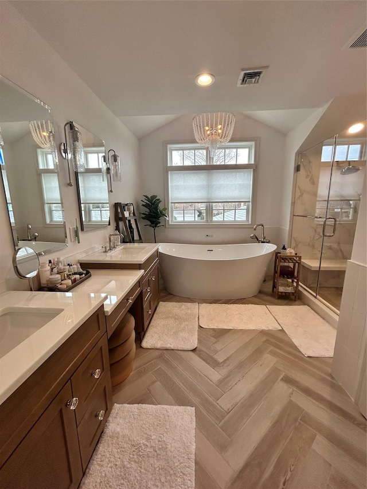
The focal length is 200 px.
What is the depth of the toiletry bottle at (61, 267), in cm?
141.1
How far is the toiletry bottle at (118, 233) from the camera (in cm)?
244.1
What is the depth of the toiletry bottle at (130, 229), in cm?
300.6
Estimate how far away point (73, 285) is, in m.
1.312
